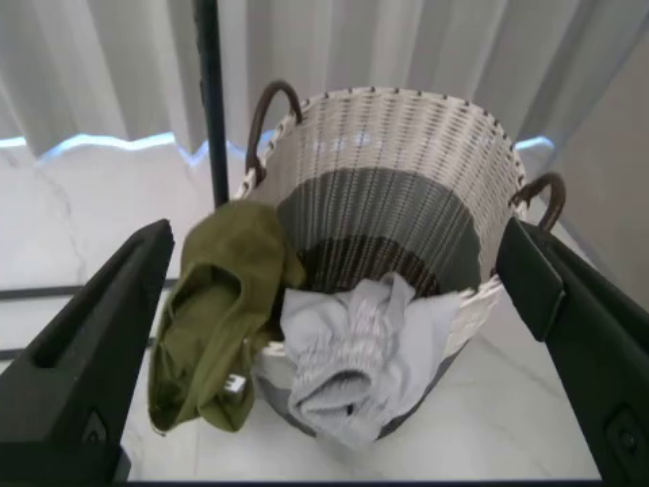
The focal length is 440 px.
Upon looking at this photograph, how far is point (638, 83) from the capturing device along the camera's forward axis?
101.7 centimetres

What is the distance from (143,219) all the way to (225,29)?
0.506m

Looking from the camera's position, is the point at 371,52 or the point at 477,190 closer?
the point at 477,190

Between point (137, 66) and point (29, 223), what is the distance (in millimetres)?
486

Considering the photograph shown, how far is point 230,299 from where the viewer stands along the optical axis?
376 mm

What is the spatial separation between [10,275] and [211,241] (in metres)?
0.767

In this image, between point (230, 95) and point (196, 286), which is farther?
point (230, 95)

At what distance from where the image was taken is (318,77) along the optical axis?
3.890 feet

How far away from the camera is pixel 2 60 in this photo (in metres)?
1.012

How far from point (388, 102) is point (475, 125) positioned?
0.137 m

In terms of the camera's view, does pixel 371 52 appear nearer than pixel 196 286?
No

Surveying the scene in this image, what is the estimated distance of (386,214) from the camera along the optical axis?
77.0 cm

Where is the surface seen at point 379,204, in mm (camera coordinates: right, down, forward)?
(92, -66, 755)

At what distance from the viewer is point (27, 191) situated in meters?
1.060

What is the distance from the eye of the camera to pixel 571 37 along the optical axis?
3.890ft

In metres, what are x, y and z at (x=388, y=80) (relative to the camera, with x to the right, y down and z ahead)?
(0.176, -0.451, 1.212)

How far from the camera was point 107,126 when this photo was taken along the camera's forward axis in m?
1.235

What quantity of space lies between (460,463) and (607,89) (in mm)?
945

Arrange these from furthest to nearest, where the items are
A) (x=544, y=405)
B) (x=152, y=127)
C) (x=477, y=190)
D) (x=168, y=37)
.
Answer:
(x=152, y=127), (x=168, y=37), (x=544, y=405), (x=477, y=190)

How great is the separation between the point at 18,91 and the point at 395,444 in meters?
1.213

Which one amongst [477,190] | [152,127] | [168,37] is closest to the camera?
[477,190]

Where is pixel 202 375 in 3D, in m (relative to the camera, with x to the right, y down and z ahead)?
(-0.100, 0.107, 0.349)

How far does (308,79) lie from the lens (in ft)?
3.913
